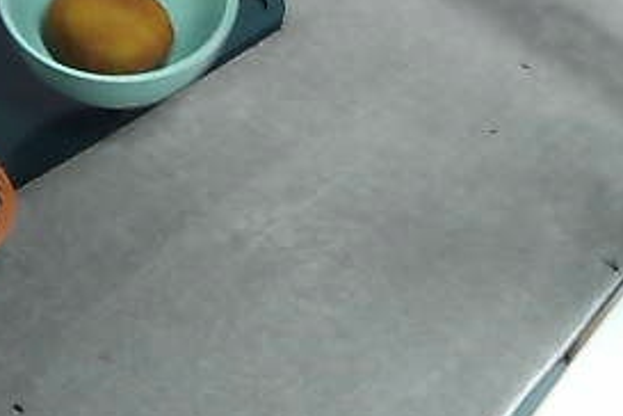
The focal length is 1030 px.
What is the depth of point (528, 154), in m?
0.620
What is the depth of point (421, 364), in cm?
49.8
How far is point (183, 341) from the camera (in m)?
0.485
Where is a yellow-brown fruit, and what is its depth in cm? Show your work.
Location: (106, 21)
Opposite edges: (44, 24), (172, 24)
Span in the image = 172 - 44 = 128 px
True span ≈ 7.0 cm
Distance from the camera = focal length · true span / span in the image = 1030 · 7.0 / 128 = 56.3 cm
